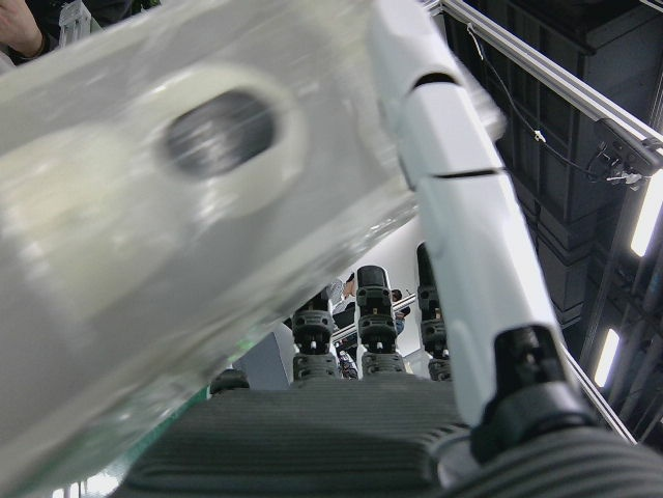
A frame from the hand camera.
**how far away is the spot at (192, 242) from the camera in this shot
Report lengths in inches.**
~4.7 in

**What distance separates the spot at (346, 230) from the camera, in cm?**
~12.6 cm

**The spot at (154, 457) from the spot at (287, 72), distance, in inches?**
~4.2 in

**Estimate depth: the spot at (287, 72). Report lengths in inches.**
~5.5 in

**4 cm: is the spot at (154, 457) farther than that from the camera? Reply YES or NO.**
YES

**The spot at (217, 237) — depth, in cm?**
~12.1 cm

